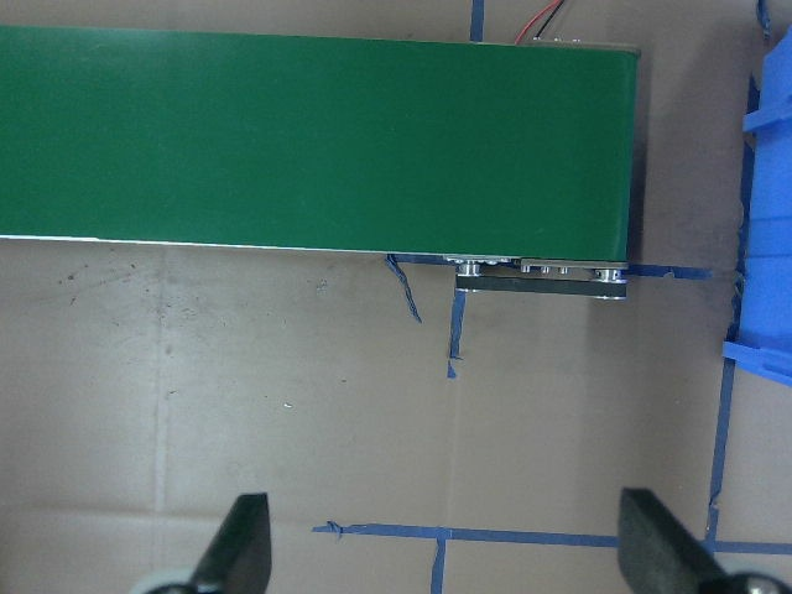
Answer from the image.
Question: How far must you still advance to be level with the blue bin located at x=760, y=349? Report lengths in centimeters.
Answer: About 28.6 cm

Question: Is the blue bin located at x=760, y=349 leftward or rightward of the gripper?
Answer: Right

